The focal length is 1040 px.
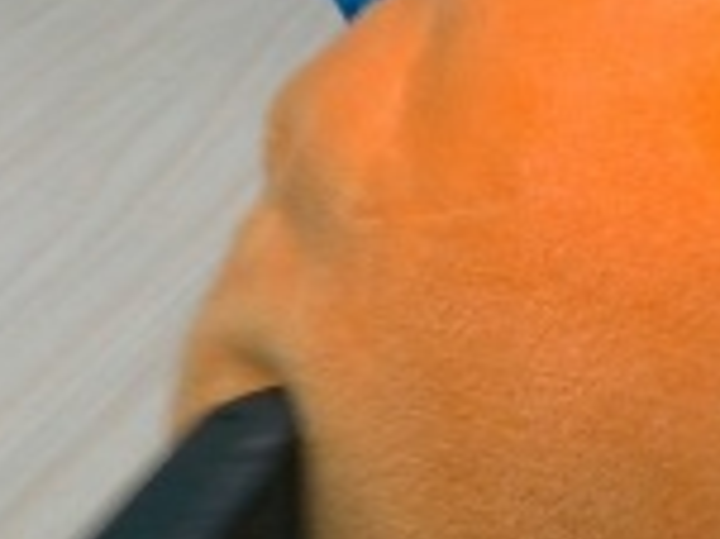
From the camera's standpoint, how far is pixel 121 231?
0.309 metres

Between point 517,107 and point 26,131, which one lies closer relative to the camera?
point 517,107

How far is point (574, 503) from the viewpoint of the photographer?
0.227ft

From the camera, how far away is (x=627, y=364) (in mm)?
70

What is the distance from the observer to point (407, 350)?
0.079 meters

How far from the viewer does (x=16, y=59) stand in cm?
42.1

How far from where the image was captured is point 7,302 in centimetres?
29.5

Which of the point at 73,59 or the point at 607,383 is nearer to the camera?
the point at 607,383

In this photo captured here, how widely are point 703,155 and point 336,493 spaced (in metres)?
0.038

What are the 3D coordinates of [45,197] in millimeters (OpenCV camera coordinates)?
(-90, -20, 334)

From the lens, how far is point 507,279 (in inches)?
2.99

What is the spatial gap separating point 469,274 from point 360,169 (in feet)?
0.046

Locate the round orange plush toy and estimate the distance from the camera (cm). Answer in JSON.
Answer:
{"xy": [689, 403], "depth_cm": 6.8}

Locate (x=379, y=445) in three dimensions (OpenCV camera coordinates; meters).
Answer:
(0.002, 0.013, 0.079)

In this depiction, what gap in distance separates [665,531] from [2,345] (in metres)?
0.240

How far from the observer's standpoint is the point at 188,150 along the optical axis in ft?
1.095

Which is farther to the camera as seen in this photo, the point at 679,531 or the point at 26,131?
the point at 26,131
